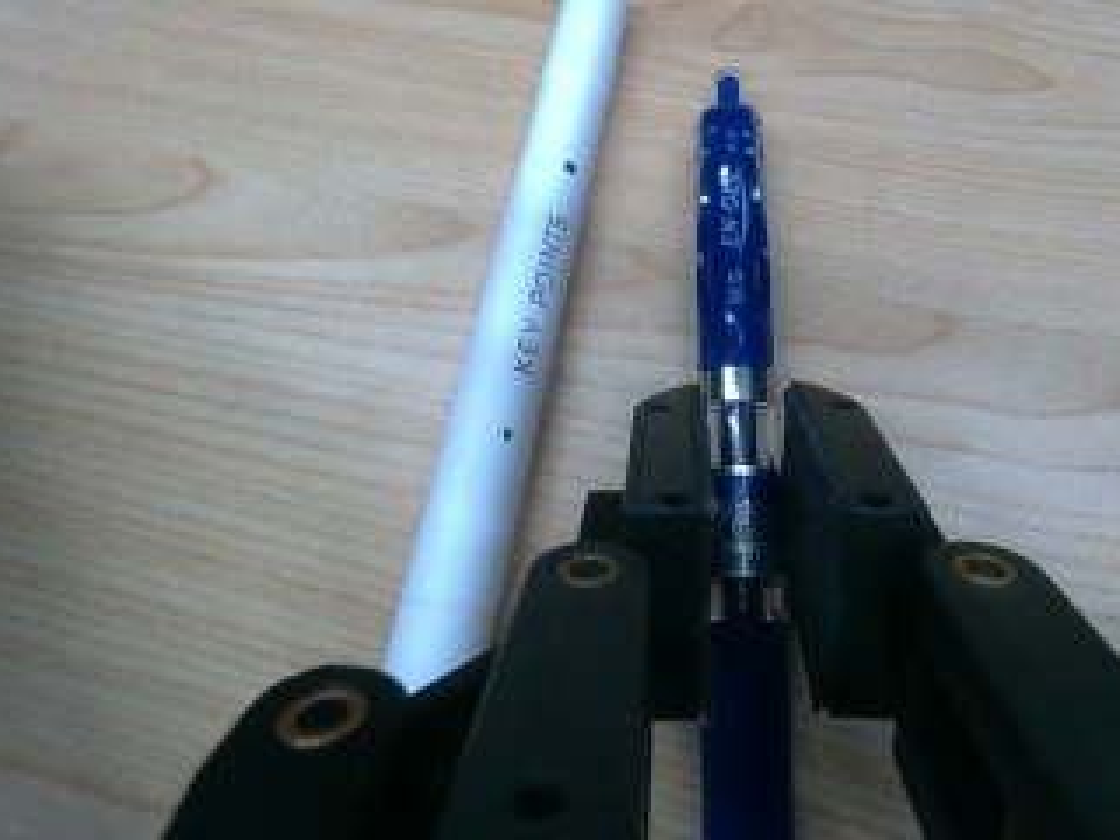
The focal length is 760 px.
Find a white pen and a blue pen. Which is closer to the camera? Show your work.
White pen: pixel (463, 537), depth: about 10.1 cm
Blue pen: pixel (747, 726), depth: about 8.1 cm
Compare the depths: 8.1 < 10.1
Closer to the camera: blue pen
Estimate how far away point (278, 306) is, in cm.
12.9
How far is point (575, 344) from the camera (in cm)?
12.4
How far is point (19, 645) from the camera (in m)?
0.108
